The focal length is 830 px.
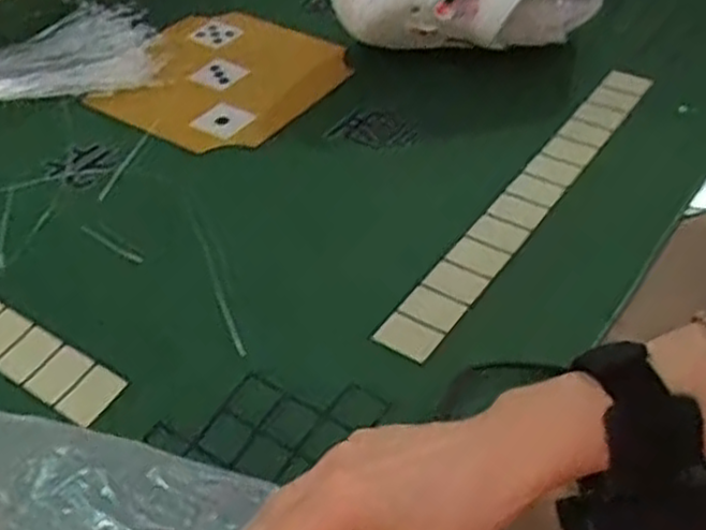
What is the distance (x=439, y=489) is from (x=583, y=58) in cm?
63.2

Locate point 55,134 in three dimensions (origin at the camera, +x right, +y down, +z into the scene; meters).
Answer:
(-0.265, -0.116, 0.736)

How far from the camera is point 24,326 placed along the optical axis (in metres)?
0.58

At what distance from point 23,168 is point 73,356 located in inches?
8.65

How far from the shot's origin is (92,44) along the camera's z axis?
834 mm

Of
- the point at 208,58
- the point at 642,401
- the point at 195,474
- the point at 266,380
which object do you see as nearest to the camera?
the point at 642,401

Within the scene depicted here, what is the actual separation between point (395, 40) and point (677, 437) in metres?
0.56

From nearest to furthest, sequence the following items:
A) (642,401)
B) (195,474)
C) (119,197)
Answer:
1. (642,401)
2. (195,474)
3. (119,197)

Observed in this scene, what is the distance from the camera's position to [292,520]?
0.35 m

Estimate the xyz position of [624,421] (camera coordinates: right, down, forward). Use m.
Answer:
(0.106, 0.061, 0.322)

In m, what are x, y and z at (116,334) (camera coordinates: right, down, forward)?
(-0.163, 0.048, 0.570)

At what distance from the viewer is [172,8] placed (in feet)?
4.21

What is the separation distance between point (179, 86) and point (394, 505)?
569mm

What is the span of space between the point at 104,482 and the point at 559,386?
0.24 metres

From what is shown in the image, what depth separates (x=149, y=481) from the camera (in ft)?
1.39

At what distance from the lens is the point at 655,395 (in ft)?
1.05

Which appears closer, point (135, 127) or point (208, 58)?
point (135, 127)

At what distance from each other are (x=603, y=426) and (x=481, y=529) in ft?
0.20

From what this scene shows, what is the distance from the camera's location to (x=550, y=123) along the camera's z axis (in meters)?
0.78

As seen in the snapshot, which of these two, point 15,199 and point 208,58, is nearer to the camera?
point 15,199

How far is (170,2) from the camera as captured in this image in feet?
4.20

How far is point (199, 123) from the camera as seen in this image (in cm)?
76.3

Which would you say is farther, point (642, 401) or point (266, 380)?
point (266, 380)
